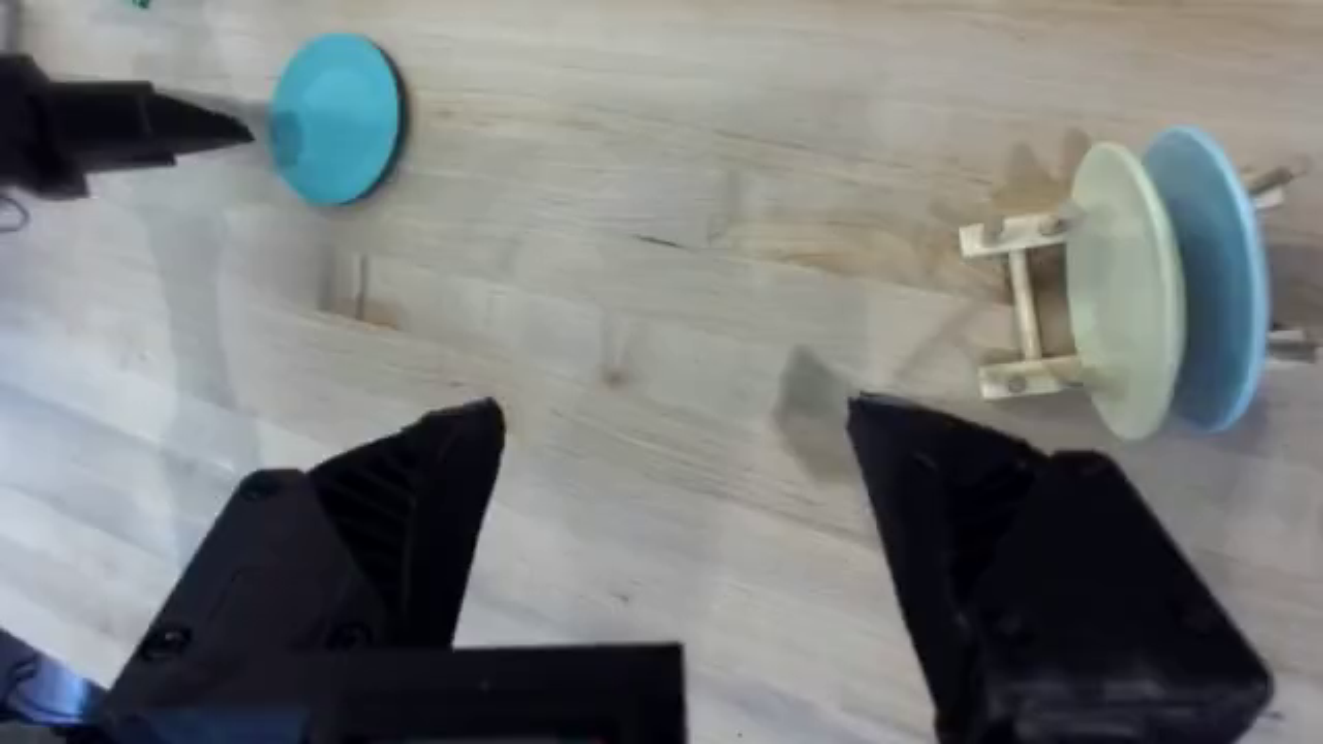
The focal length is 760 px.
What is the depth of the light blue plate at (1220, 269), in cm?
26.0
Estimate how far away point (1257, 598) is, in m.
0.333
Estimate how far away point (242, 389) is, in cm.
56.4
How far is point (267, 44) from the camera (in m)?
0.545
